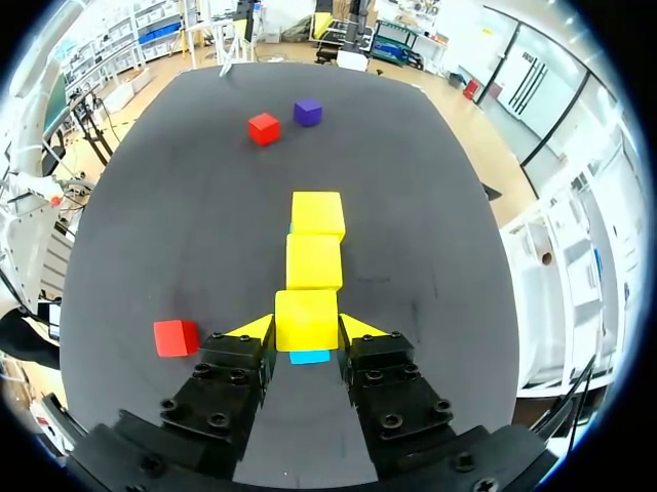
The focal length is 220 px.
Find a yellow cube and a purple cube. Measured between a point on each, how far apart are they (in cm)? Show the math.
Yellow cube: at (306, 313), depth ≈ 9.9 cm
Purple cube: at (306, 108), depth ≈ 27.3 cm
Offset in the image plane ≈ 22.5 cm
Depth offset = 27.3 − 9.9 = 17.4 cm
Distance = √(offset in the image plane² + depth offset²) = √(22.5² + 17.4²) = 28.4 cm
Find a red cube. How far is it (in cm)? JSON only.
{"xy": [177, 335], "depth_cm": 13.4}
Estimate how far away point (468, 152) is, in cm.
162.1
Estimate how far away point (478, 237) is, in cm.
24.2
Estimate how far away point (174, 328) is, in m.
0.14
